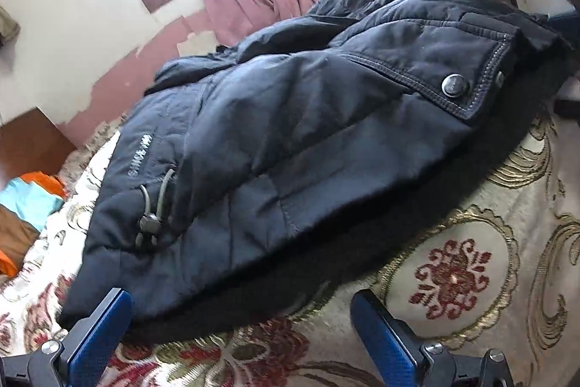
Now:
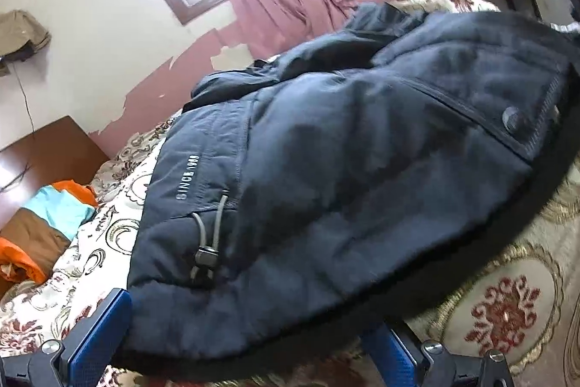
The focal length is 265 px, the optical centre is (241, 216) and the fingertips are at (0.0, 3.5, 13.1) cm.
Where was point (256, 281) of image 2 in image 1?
[190, 242]
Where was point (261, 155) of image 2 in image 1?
[200, 128]
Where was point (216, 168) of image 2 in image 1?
[166, 146]
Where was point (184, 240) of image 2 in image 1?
[131, 210]
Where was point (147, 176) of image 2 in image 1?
[107, 160]
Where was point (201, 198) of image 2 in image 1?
[150, 173]
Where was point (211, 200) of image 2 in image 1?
[159, 174]
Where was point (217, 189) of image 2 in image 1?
[165, 164]
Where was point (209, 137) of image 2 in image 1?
[163, 118]
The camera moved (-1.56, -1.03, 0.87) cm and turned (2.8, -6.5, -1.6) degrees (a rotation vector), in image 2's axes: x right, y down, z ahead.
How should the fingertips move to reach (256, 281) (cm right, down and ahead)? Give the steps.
Match in image 1: (190, 242)
Lens distortion: small
Corrected for the turn = (190, 242) rotated by (-2.8, 6.5, 1.6) degrees = (220, 254)
Disparity in x = 220 - 256 = -36 px
Pixels from centre = 220 - 241 = -21 px
Depth = (focal length * move right - pixels from centre * move ahead) / disparity = (265 * (-1.56) - (-21) * 0.87) / (-36) = (-413.4 - (-18.27)) / (-36) = -395.13 / (-36) = 11.0 cm
Right of the camera = (x - centre x) * depth / focal length = (256 - 241) * 11.0 / 265 = 0.6 cm
Down from the camera = (y - centre y) * depth / focal length = (281 - 216) * 11.0 / 265 = 2.7 cm
From the fingertips = (right, down, depth) - fingertips = (0.6, 2.7, 11.0) - (0.0, 3.5, 13.1) = (0.6, -0.8, -2.1) cm
Between the fingers? maybe
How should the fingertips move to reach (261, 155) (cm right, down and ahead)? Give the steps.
Match in image 1: (200, 128)
Lens distortion: too large to triangulate
Estimated depth ~ 13.9 cm
Right of the camera = (x - centre x) * depth / focal length = (261 - 241) * 13.9 / 265 = 1.0 cm
Down from the camera = (y - centre y) * depth / focal length = (155 - 216) * 13.9 / 265 = -3.2 cm
From the fingertips = (right, down, depth) - fingertips = (1.0, -3.2, 13.9) - (0.0, 3.5, 13.1) = (1.0, -6.7, 0.8) cm
Between the fingers? no
